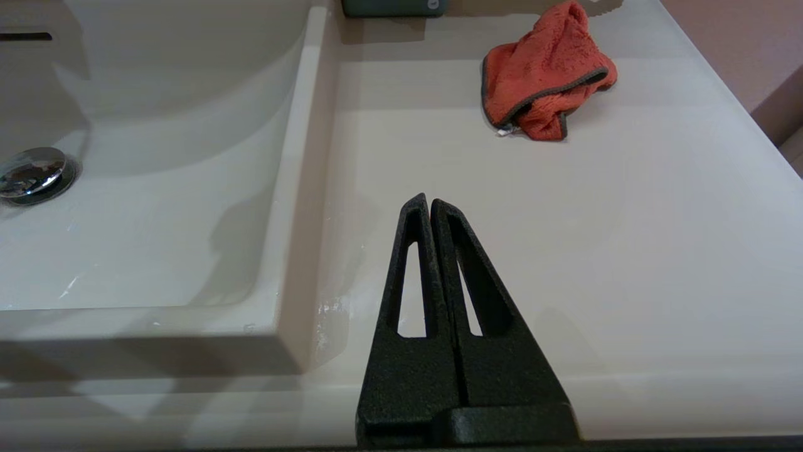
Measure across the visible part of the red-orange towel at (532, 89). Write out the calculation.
Physical span ~ 11.1 cm
Opposite edges: (489, 121), (595, 46)
Span in pixels = sqrt((595 - 489)**2 + (121 - 46)**2) = 130 px
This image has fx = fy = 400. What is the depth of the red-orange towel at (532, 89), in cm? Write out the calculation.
Depth = focal length * physical span / span in pixels = 400 * 11.1 / 130 = 34.2 cm
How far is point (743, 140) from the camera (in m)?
0.329
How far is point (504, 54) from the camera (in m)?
0.381
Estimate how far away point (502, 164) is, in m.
0.322
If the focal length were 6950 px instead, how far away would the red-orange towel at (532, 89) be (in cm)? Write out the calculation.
Depth = focal length * physical span / span in pixels = 6950 * 11.1 / 130 = 593.4 cm
